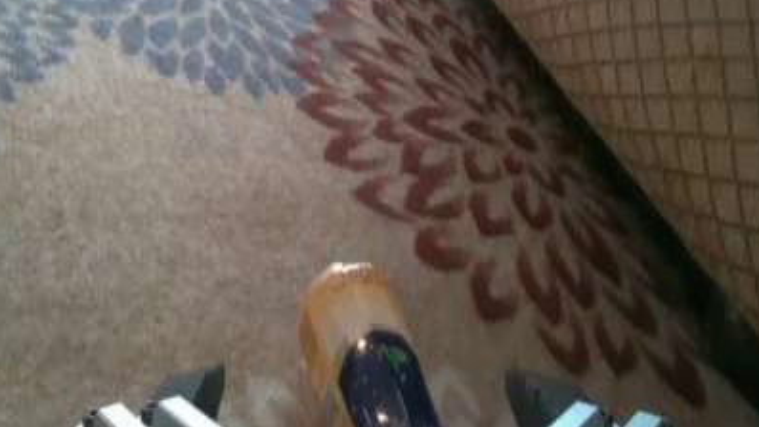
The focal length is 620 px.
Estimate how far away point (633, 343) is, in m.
0.541
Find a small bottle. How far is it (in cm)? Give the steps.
Pixel: (362, 366)
Edges: (314, 384), (412, 350)
Apparent span = √((412 − 314)² + (384 − 350)²) = 104 px
Physical span ≈ 6.1 cm
Distance = focal length × physical span / apparent span = 620 × 6.1 / 104 = 36.4 cm
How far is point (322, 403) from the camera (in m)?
0.380
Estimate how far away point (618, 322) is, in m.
0.553
